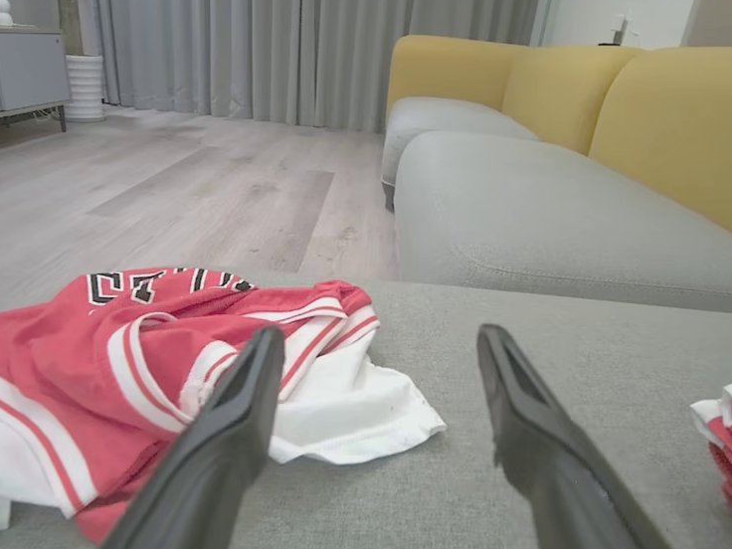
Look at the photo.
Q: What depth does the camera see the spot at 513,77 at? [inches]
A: 102.0 in.
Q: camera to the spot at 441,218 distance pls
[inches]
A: 32.2 in.
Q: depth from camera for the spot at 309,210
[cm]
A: 185.5 cm.
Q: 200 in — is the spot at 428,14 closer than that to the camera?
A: Yep.
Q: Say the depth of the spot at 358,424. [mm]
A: 249 mm.
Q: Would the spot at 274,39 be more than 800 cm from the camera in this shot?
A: Nope.
